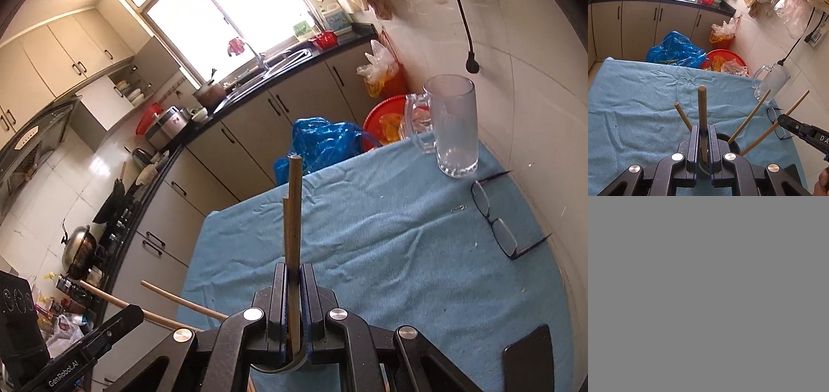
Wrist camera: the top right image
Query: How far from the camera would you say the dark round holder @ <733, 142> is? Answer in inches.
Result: 10.2
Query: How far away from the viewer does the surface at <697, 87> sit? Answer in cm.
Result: 46.6
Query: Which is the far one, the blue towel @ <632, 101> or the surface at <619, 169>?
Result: blue towel @ <632, 101>
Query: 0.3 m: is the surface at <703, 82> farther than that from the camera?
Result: yes
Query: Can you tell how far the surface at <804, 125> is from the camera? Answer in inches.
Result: 6.3
